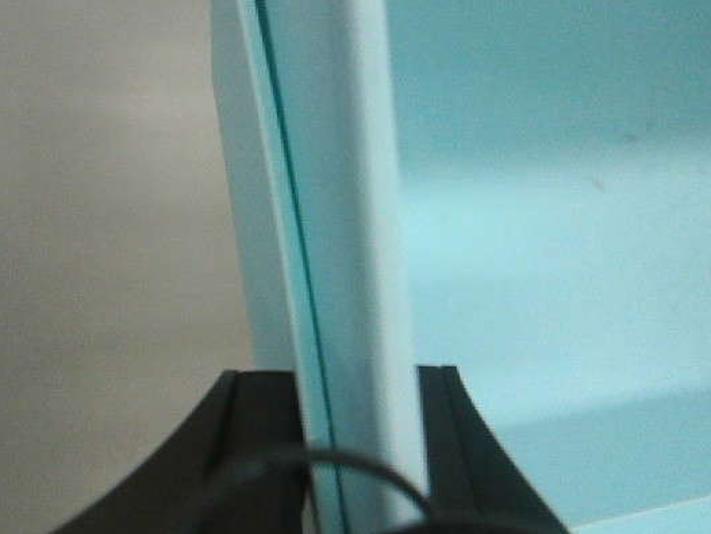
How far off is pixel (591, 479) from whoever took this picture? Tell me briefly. In camera coordinates, pixel (591, 479) has a depth of 0.219 m.
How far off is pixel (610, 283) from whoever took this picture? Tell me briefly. In camera coordinates, pixel (610, 283) has a depth of 0.218 m.
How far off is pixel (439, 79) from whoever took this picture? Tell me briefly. In camera coordinates, pixel (439, 79) has a depth of 0.213 m.
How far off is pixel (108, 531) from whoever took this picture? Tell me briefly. In camera coordinates, pixel (108, 531) has a depth of 0.068 m.
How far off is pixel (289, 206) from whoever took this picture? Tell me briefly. In camera coordinates, pixel (289, 206) has a depth of 0.106 m.
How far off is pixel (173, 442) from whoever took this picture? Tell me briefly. In camera coordinates, pixel (173, 442) has a depth of 0.085 m.
